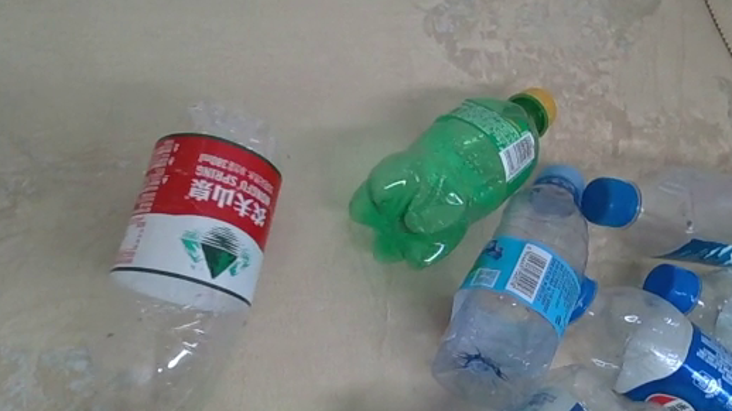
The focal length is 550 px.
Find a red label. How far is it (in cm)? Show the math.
Pixel: (199, 174)
Edges: (147, 171), (276, 203)
Apparent size = √((276 - 147)² + (203 - 171)²) = 133 px
True size ≈ 5.7 cm
Depth = focal length × true size / apparent size = 550 × 5.7 / 133 = 23.6 cm
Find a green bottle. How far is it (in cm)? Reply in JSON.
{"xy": [421, 198], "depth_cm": 27.1}
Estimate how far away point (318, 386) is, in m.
0.287
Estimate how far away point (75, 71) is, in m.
0.305
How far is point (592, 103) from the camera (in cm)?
41.7
